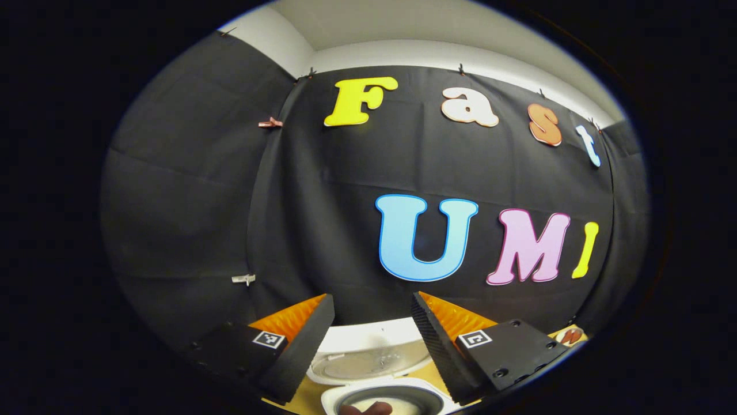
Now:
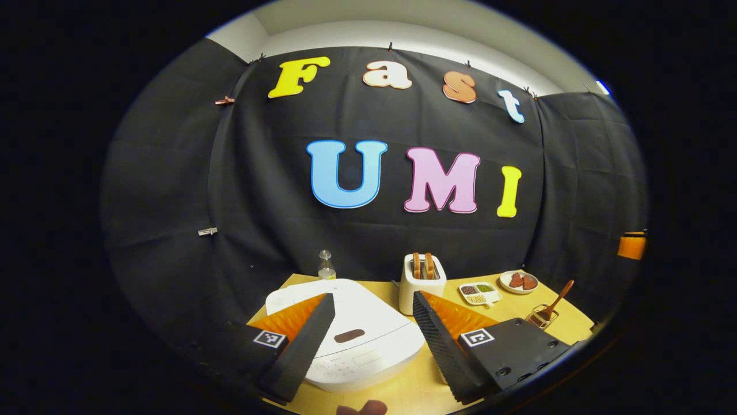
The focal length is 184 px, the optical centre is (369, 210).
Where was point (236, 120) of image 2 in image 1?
[284, 151]
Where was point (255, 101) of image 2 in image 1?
[308, 128]
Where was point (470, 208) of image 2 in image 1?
[551, 276]
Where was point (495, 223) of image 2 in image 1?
[566, 286]
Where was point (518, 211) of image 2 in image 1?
[588, 270]
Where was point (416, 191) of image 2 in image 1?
[503, 262]
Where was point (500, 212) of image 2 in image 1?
[574, 274]
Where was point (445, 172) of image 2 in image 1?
[537, 238]
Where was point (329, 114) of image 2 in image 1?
[406, 158]
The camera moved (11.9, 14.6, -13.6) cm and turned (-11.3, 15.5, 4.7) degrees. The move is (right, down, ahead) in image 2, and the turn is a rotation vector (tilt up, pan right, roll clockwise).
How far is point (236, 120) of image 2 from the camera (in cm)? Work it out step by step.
Same point in image 1: (284, 151)
Lens distortion: too large to triangulate
Estimated depth ≈ 63.3 cm
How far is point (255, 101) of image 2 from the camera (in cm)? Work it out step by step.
Same point in image 1: (308, 128)
Lens distortion: too large to triangulate
Estimated depth ≈ 63.6 cm
